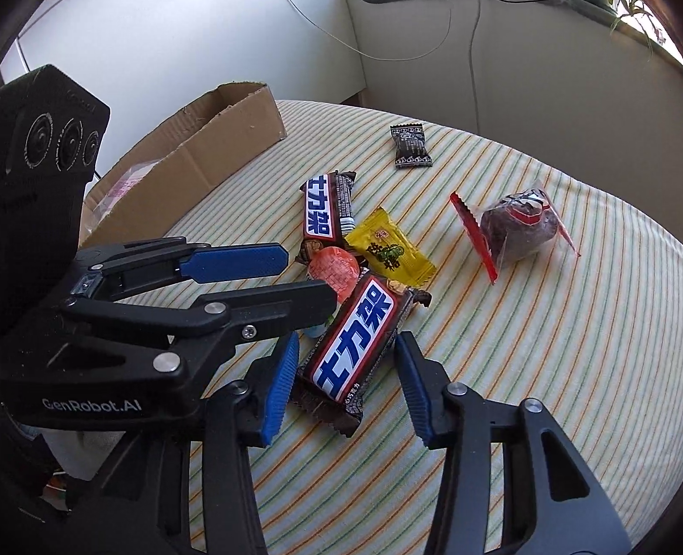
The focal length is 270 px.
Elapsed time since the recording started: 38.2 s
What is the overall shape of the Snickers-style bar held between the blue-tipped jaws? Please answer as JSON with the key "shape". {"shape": "rectangular"}
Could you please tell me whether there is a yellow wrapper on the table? Yes, there is.
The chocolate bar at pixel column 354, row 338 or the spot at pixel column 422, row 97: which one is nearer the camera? That's the chocolate bar at pixel column 354, row 338.
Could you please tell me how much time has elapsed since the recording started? The elapsed time since the recording started is 38.2 s.
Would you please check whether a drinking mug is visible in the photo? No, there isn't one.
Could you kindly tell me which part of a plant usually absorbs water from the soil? The roots.
